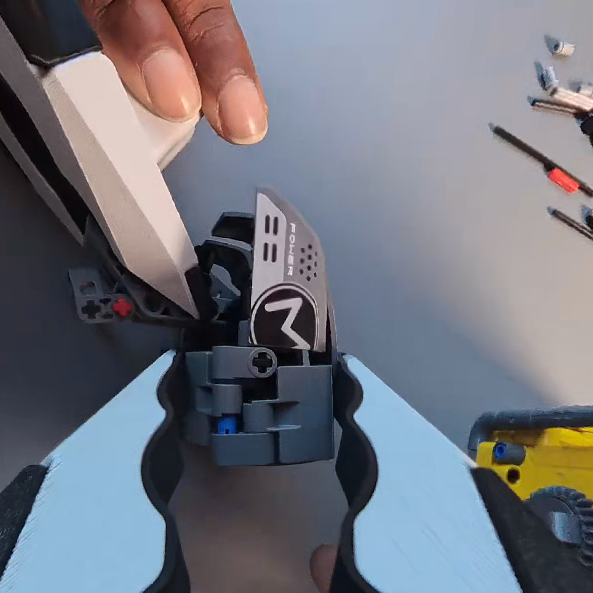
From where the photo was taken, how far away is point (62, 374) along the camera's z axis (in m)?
0.177

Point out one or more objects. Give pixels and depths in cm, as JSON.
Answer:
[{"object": "red pin", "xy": [123, 309], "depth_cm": 13.9}, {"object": "grey table", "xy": [441, 7], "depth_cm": 27.8}, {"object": "round emblem", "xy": [288, 301], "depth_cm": 12.7}, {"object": "small dark grey brick assembly", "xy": [266, 416], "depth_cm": 11.7}]

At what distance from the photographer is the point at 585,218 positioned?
0.916 ft

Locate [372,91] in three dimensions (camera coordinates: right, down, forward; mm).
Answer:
(32, -86, 254)

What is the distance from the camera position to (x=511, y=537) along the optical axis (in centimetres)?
7.4

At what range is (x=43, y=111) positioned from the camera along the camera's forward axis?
0.391ft

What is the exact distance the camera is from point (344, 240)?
230 millimetres

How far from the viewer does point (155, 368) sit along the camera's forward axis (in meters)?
0.120

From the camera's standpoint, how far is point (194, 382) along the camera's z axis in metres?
0.123

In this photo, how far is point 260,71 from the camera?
237 mm
